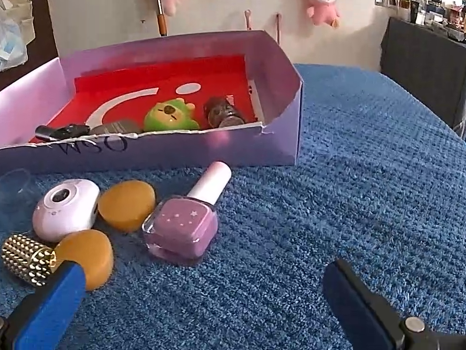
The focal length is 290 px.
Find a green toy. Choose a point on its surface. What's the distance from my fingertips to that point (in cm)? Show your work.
Where the fingertips would meet: at (205, 259), depth: about 12.9 cm
Green toy: at (170, 117), depth: about 23.6 cm
Forward = object depth - fingertip depth = 23.6 - 12.9 = 10.7 cm
Right of the fingertips: about -2.9 cm
Down from the fingertips: about -8.9 cm
Total distance = sqrt(forward^2 + right^2 + down^2) = sqrt(10.7^2 + (-2.9)^2 + (-8.9)^2) = 14.2 cm
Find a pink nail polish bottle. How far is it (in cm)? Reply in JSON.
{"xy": [186, 225], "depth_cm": 15.4}
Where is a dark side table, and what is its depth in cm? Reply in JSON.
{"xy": [438, 74], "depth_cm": 83.6}
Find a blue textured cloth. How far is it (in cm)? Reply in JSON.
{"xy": [391, 206], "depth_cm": 17.0}
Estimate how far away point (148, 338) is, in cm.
12.1
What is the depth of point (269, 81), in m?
0.33
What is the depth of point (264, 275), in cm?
14.4
